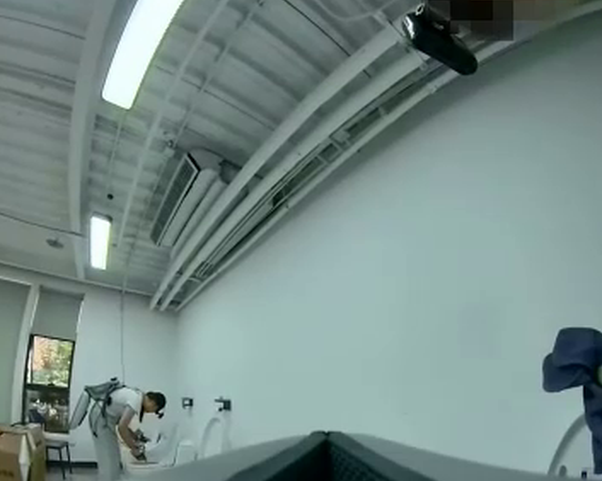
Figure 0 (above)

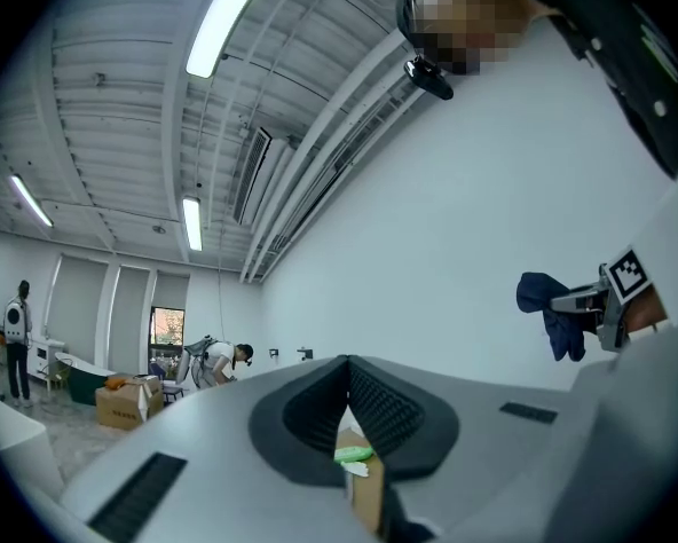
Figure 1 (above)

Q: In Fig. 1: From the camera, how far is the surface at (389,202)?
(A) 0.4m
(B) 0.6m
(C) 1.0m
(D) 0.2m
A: C
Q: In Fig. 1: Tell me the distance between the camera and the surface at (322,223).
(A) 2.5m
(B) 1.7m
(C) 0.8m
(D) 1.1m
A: B
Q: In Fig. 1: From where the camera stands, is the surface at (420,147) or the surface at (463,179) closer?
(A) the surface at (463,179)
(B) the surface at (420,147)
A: A
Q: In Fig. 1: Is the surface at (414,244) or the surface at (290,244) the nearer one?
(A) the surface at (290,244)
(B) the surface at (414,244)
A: B
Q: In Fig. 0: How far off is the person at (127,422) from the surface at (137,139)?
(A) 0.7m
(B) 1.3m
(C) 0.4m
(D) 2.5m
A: D
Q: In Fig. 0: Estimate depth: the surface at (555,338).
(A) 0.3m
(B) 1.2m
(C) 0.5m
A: C
